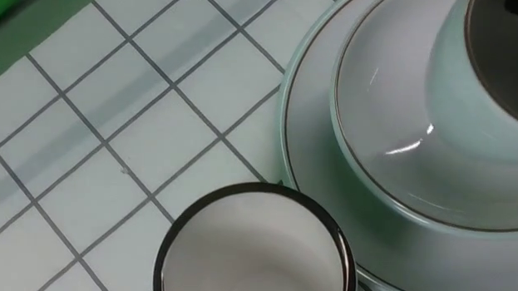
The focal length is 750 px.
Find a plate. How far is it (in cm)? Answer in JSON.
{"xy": [456, 275], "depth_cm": 33.1}
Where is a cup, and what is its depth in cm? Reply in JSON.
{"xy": [253, 263], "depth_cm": 33.5}
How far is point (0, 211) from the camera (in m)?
0.389
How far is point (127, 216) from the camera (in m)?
0.377
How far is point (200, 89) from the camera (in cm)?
39.3
